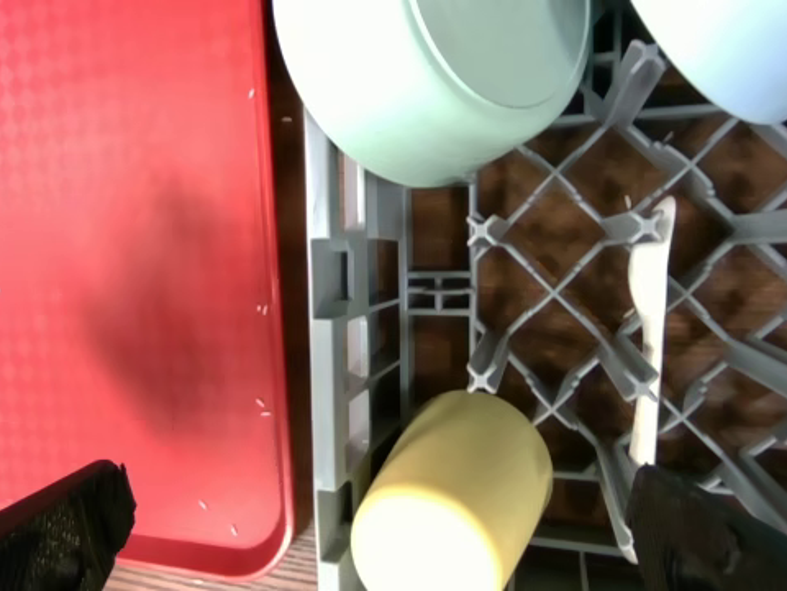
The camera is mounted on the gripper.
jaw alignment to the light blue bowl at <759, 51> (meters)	right by 0.105, up by 0.072
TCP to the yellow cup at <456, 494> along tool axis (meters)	0.068
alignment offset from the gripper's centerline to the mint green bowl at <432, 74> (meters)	right by 0.016, up by 0.065
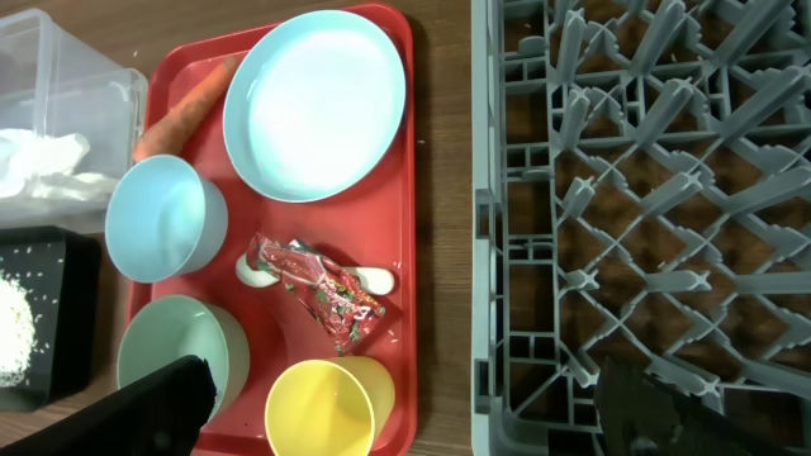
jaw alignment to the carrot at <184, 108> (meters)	left by 0.221, up by 0.009
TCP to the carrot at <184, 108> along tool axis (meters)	0.351
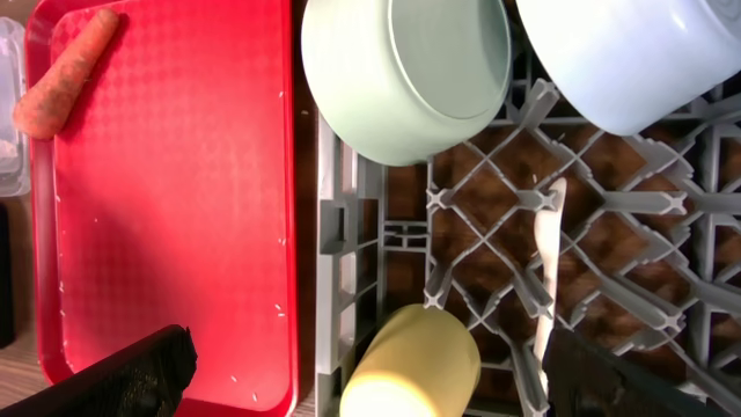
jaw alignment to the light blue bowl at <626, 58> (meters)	right by 0.103, up by 0.064
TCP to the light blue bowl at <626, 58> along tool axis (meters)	0.088
